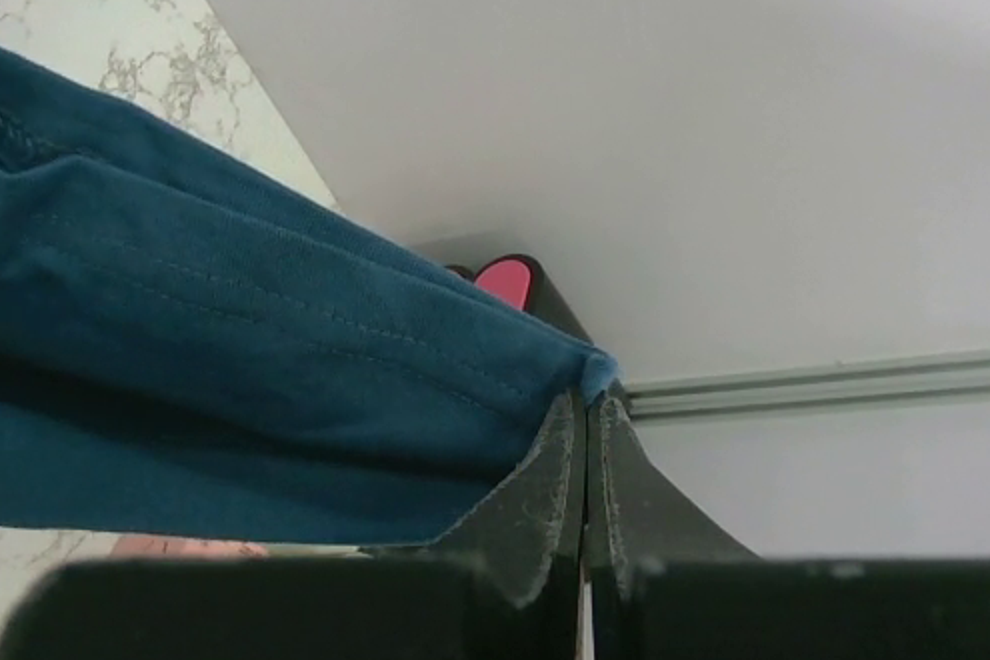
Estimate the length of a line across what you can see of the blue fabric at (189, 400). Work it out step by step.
Actual size: about 8.2 cm
Opposite edges: (125, 530), (293, 194)
Size in the image = sqrt((293 - 125)^2 + (530 - 194)^2) = 376 px
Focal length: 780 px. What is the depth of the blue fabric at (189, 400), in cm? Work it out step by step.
Depth = focal length * actual size / size in the image = 780 * 8.2 / 376 = 17.0 cm
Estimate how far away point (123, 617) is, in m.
0.032
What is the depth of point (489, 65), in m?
0.546
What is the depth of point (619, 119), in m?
0.551
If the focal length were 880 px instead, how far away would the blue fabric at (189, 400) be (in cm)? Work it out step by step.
Depth = focal length * actual size / size in the image = 880 * 8.2 / 376 = 19.2 cm
